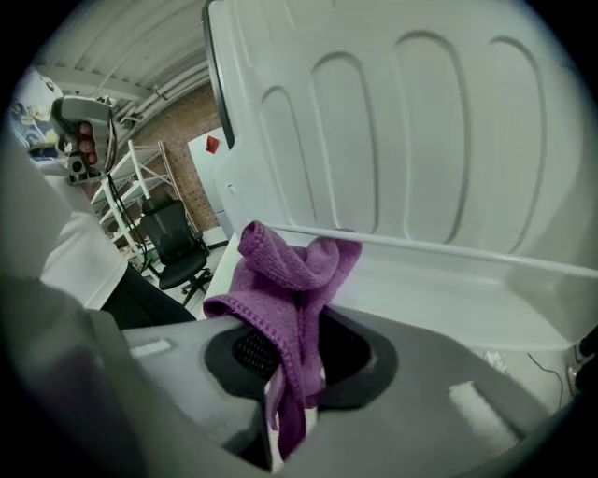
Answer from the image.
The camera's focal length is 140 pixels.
What's the distance from my viewpoint to the cloth @ (290, 274)?
Options: 9.0 centimetres | 13.2 centimetres
9.0 centimetres

What's the length of the vector from point (350, 208) to the cloth @ (290, 274)?
Options: 7.3 centimetres | 13.4 centimetres
7.3 centimetres

Distance of point (366, 174) from the lens?
Options: 9.3 centimetres | 5.2 centimetres
9.3 centimetres

whats closer to the camera point (315, 136) or point (205, 335)
Options: point (315, 136) | point (205, 335)
point (205, 335)

farther from camera: point (421, 198) or point (195, 203)?
Options: point (421, 198) | point (195, 203)
point (195, 203)

